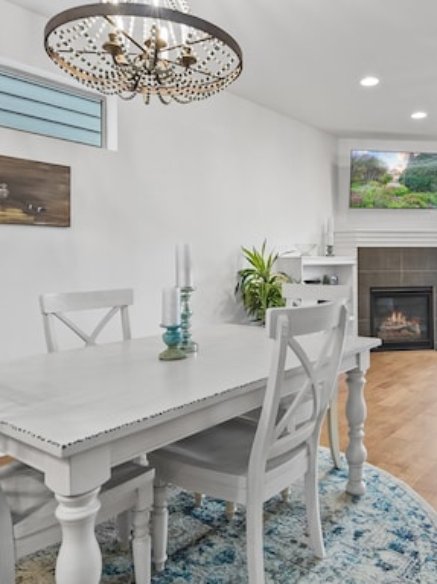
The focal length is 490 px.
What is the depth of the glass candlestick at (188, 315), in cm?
198.7
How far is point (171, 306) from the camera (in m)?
1.83
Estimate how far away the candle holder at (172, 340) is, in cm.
191.8
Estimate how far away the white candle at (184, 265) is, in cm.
189.8
